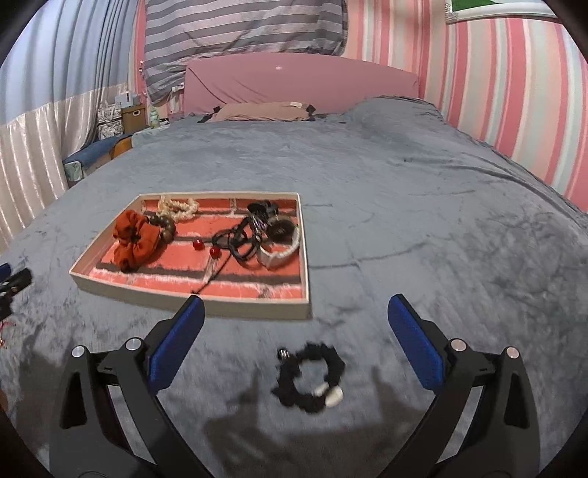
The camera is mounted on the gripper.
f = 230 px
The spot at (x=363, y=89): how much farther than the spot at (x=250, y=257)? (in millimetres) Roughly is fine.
1214 millimetres.

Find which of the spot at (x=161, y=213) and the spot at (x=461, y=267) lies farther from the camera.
The spot at (x=161, y=213).

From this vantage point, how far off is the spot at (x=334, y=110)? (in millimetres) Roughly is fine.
1585 millimetres.

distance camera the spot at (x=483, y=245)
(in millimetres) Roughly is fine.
296 millimetres.

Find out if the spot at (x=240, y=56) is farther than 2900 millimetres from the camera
Nope.

